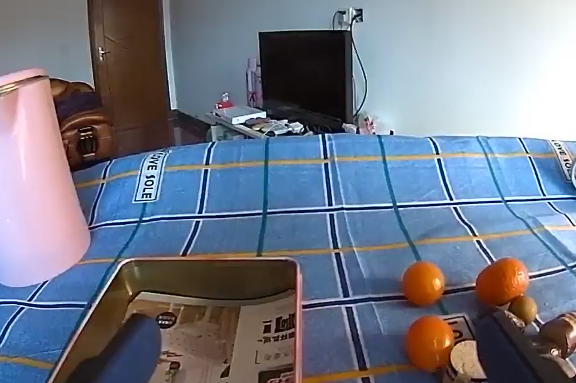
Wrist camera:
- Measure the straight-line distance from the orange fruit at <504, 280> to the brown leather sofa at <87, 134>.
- Taking depth into account, the orange fruit at <504, 280> and the brown leather sofa at <87, 134> are 3260 millimeters apart.
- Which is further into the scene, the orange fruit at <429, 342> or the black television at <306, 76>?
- Between the orange fruit at <429, 342> and the black television at <306, 76>, the object deeper in the scene is the black television.
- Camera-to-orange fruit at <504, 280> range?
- The z-distance from the camera to the orange fruit at <504, 280> is 276 millimeters.
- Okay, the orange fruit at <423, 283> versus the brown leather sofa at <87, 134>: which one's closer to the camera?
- In the comparison between the orange fruit at <423, 283> and the brown leather sofa at <87, 134>, the closer to the camera is the orange fruit.
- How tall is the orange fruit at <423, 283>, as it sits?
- In this pose, the height of the orange fruit at <423, 283> is 27 millimeters.
